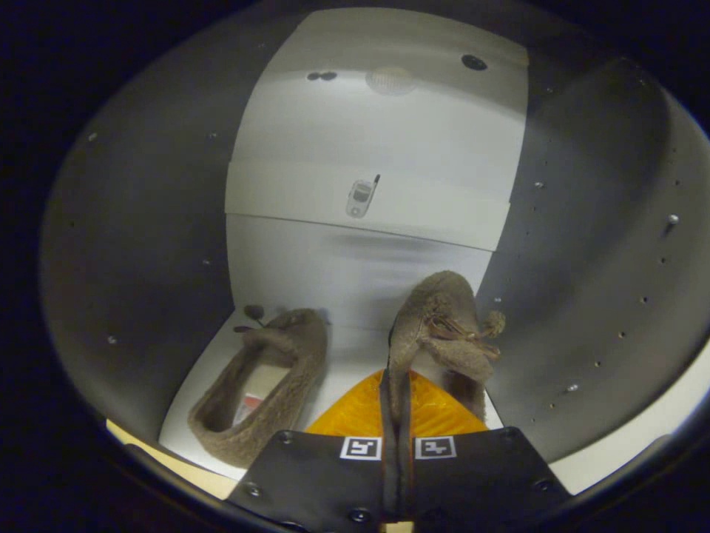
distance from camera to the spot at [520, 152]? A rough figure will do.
0.22 meters

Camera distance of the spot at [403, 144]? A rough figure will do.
0.23 meters

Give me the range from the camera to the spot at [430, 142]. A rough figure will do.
0.23 meters

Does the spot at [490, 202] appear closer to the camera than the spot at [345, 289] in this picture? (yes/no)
yes

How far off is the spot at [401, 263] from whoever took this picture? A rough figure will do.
0.29 meters

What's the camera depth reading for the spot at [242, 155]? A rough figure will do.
0.25 meters

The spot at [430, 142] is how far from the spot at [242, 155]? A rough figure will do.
0.22 meters

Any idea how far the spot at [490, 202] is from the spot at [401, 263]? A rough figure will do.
0.14 meters

